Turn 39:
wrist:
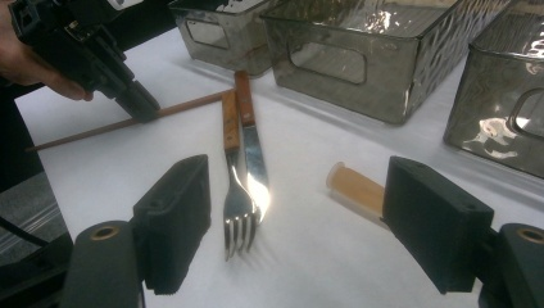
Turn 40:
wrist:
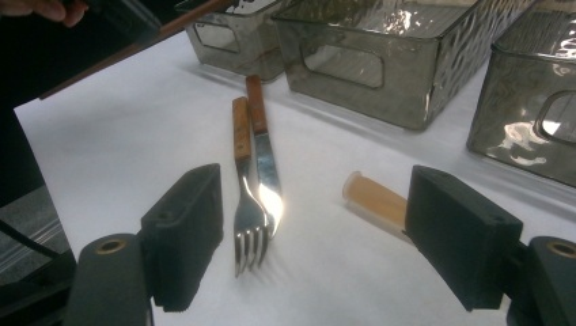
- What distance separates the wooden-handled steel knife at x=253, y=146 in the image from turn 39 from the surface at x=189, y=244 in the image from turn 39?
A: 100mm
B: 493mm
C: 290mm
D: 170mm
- D
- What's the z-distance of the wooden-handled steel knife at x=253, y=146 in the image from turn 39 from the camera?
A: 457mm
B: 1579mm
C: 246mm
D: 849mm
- C
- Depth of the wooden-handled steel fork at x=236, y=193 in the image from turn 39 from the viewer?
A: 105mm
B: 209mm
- B
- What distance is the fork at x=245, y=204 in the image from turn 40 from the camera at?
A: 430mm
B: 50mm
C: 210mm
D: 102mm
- C
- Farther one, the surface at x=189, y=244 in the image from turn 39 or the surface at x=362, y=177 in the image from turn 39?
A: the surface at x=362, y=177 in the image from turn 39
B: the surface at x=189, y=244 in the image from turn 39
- A
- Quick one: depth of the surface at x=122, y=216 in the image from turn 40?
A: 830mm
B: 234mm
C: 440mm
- B
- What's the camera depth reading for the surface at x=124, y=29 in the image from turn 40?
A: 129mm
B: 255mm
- B
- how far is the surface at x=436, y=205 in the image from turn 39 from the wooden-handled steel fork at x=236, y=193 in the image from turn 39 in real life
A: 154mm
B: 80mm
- A
